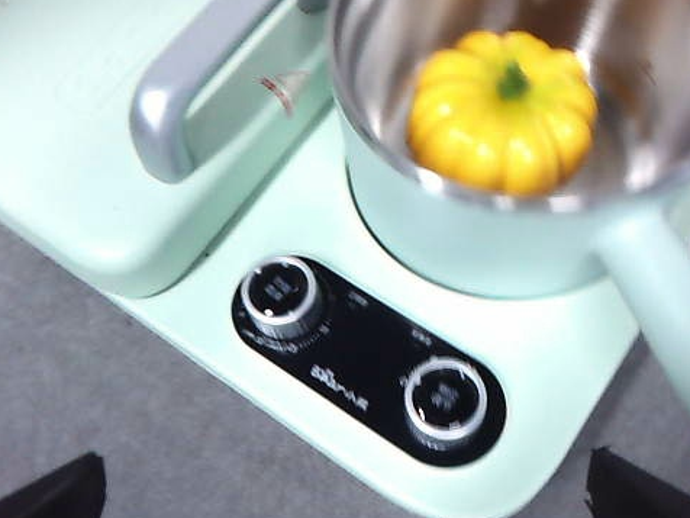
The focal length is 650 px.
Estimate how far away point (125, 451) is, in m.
0.34
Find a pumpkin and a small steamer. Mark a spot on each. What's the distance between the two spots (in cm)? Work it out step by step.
Pumpkin: at (503, 111), depth ≈ 26.3 cm
Small steamer: at (479, 238), depth ≈ 24.1 cm
Difference in the image plane ≈ 5.5 cm
Depth difference = 26.3 - 24.1 = 2.2 cm
Total distance = √(difference in the image plane² + depth difference²) = √(5.5² + 2.2²) = 5.9 cm
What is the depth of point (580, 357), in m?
0.28
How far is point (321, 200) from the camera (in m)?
0.32
